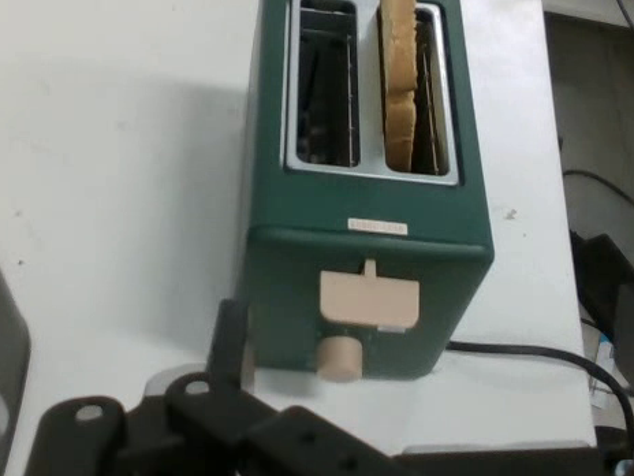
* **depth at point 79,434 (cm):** 12.3
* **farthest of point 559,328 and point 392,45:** point 559,328
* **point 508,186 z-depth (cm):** 64.7
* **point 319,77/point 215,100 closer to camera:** point 319,77
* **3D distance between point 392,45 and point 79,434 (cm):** 33.8
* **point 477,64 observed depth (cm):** 71.8
